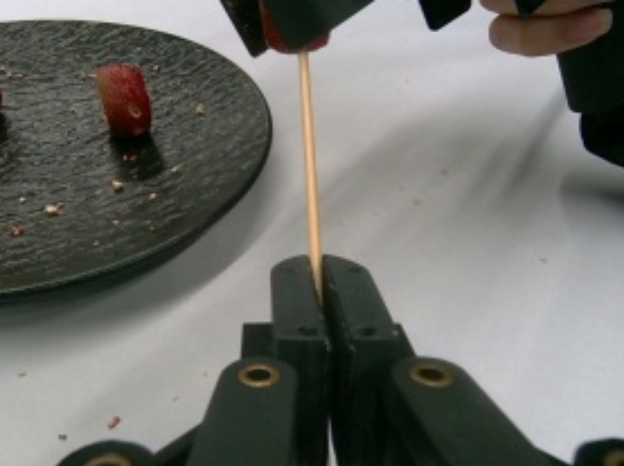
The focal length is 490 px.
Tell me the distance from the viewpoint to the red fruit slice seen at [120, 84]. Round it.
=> approx. 0.21 m
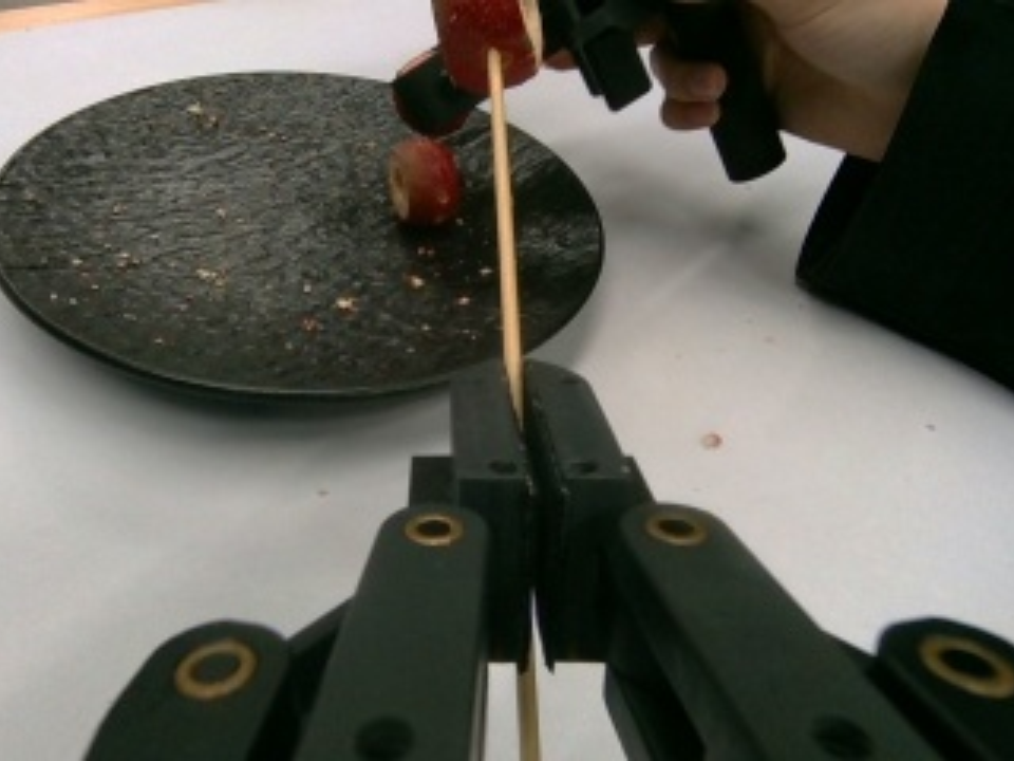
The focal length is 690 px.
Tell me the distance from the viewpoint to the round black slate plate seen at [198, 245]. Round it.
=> approx. 0.23 m
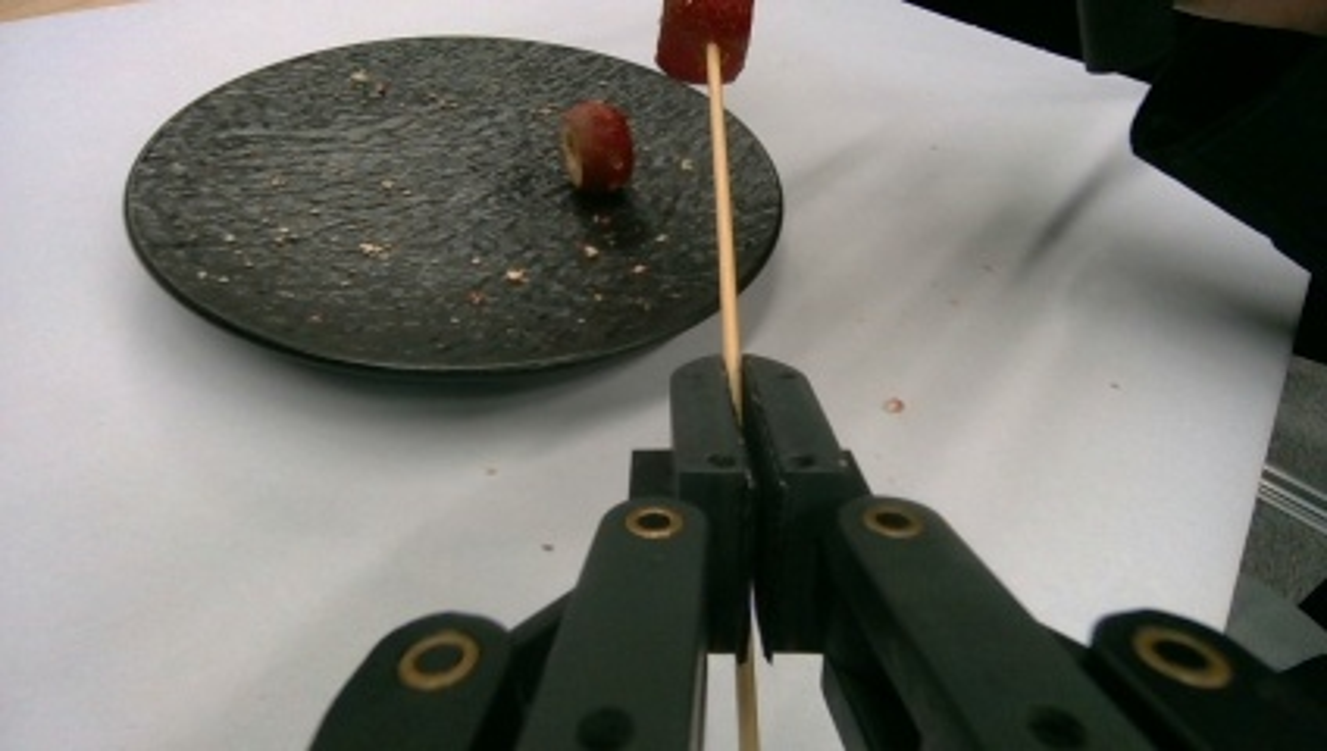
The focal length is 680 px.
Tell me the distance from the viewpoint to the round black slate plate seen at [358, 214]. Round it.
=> approx. 0.22 m
